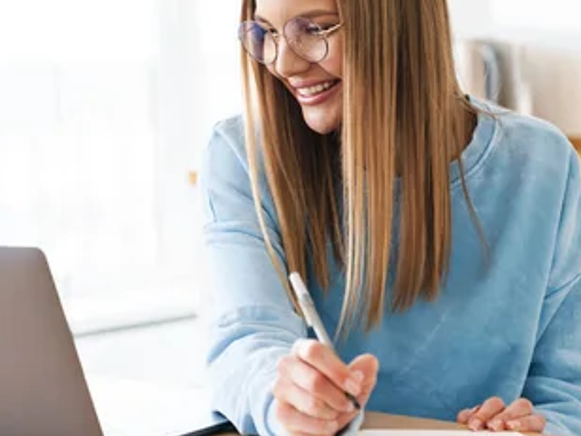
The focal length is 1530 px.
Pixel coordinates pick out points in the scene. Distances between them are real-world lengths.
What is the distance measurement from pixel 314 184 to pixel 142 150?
2433 millimetres

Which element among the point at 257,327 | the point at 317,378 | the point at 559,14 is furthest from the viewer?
the point at 559,14

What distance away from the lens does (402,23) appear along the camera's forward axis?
1.73 m

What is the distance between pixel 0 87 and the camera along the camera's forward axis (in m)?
3.77

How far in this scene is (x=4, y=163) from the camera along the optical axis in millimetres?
3777

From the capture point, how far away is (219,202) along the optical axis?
5.92 ft

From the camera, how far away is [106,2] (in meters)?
4.07

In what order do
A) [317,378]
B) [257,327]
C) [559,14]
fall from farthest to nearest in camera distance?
[559,14] > [257,327] > [317,378]

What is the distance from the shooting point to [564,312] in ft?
5.87

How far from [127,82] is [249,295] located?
101 inches

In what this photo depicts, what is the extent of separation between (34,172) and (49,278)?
2.52 meters

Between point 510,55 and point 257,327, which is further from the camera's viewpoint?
point 510,55

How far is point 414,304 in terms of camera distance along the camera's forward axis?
177 centimetres

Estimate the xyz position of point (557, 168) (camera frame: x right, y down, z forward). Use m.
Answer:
(0.31, -0.06, 1.81)

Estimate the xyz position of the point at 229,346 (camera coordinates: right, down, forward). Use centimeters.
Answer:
(-7, 14, 164)

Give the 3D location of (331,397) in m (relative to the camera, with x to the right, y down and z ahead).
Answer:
(0.04, 0.16, 1.37)

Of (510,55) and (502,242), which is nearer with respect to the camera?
(502,242)

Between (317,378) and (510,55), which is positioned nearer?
(317,378)

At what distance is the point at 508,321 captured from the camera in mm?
1759

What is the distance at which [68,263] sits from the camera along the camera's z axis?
13.0 feet

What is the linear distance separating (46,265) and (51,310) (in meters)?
0.05

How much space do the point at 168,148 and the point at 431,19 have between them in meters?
2.59

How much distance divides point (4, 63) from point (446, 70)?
220 centimetres
